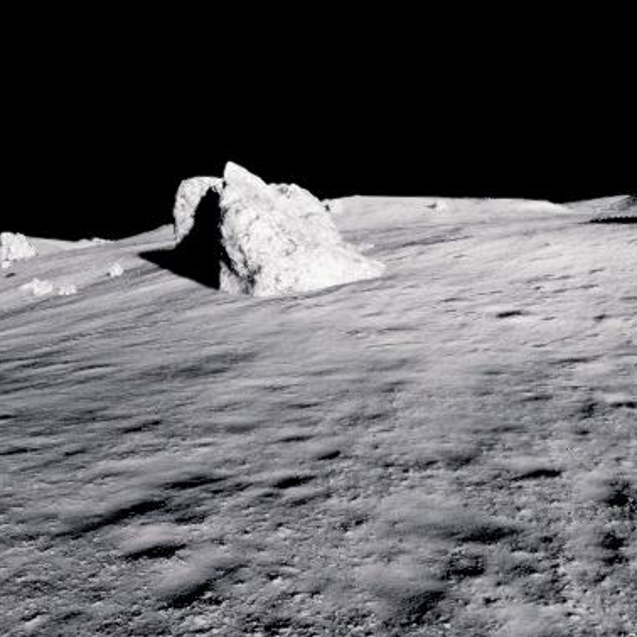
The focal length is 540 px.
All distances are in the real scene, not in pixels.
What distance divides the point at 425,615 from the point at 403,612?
20cm

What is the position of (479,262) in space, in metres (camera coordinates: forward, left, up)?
(29.83, -8.58, 3.02)

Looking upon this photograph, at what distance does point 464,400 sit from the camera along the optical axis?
12123 millimetres

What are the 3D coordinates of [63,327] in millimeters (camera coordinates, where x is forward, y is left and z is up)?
(27205, 13348, -503)

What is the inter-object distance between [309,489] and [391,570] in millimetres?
2182

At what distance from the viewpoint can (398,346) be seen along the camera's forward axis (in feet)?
56.2

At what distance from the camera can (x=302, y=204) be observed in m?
39.1

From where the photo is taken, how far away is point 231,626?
15.7ft

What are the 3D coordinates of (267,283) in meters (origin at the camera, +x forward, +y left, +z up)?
(27.82, 2.74, 1.76)

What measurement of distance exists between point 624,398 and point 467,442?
4.71 m

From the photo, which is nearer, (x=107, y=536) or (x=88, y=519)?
(x=107, y=536)

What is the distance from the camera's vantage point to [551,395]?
12.5 meters

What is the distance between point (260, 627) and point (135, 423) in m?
6.95

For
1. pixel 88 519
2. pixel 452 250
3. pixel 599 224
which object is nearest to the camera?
pixel 88 519

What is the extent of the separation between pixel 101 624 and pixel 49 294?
45600 mm

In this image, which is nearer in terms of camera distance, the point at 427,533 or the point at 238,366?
the point at 427,533

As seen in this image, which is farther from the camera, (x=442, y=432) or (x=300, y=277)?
(x=300, y=277)

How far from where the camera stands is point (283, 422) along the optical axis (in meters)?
10.9

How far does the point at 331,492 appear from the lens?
7.64m

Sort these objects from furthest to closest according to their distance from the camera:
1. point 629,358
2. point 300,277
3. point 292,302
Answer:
point 300,277 > point 292,302 > point 629,358

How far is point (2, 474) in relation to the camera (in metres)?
8.47

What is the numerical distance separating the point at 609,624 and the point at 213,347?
48.6ft

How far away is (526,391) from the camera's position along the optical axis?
12721 millimetres
